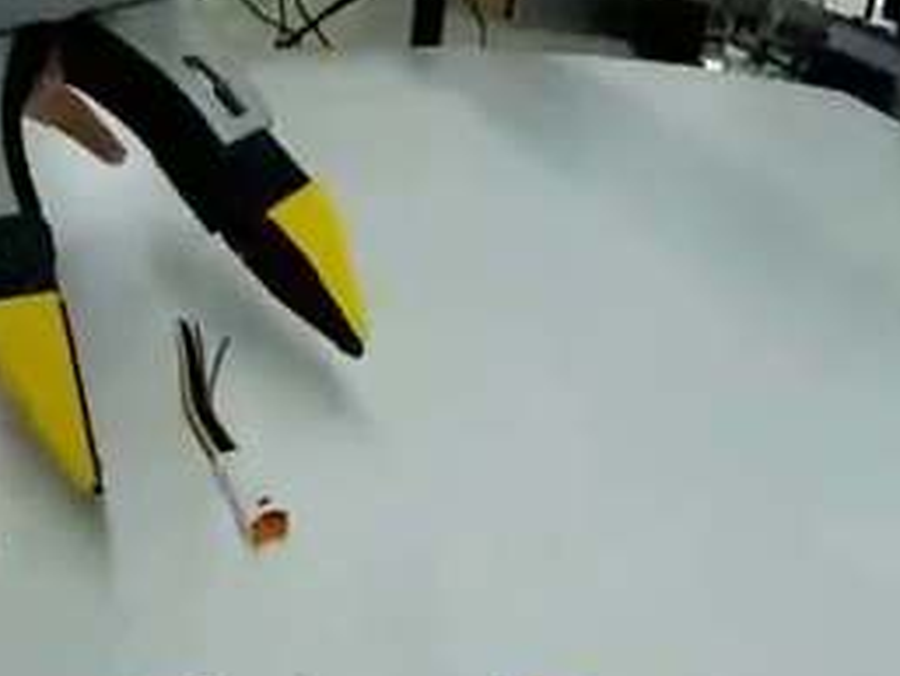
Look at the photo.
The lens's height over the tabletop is fifteen centimetres.
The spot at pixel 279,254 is five centimetres above the tabletop.
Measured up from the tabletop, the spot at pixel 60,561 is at zero centimetres.
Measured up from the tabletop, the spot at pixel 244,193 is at six centimetres.
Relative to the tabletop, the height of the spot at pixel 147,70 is nine centimetres.
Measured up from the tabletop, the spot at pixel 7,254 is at six centimetres.
